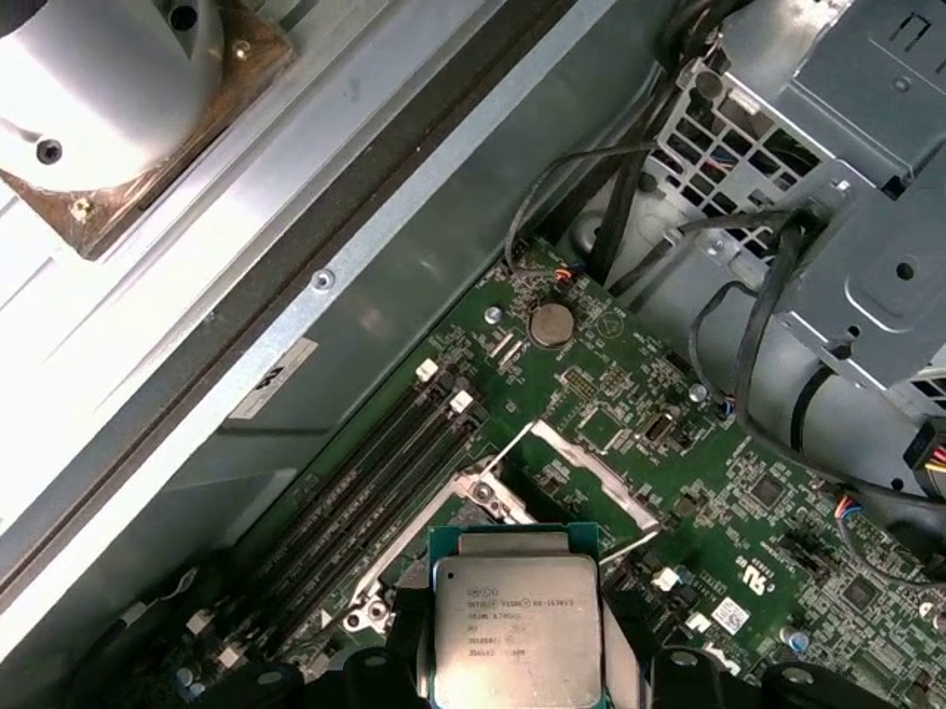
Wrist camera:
[request] From the green motherboard at pixel column 739, row 502, how far is the coin battery at pixel column 550, row 324?
A) 22.8 centimetres
B) 44.4 centimetres
C) 86.4 centimetres
D) 11.7 centimetres
[reply] D
[request] gripper aperture needed for the coin battery?
[reply] 2.0 centimetres
[request] Tell me the distance from the viewpoint to the cpu cover.
A) 14.7 centimetres
B) 26.4 centimetres
C) 47.6 centimetres
[reply] B
[request] Is the metal drive cage farther from the camera than the green motherboard, or is it the other way around?
A) the green motherboard
B) the metal drive cage
[reply] A
[request] Give the 3D distance separating the metal drive cage at pixel column 872, row 214 and the cpu cover at pixel column 594, row 470.
A) 14.4 centimetres
B) 9.6 centimetres
[reply] A
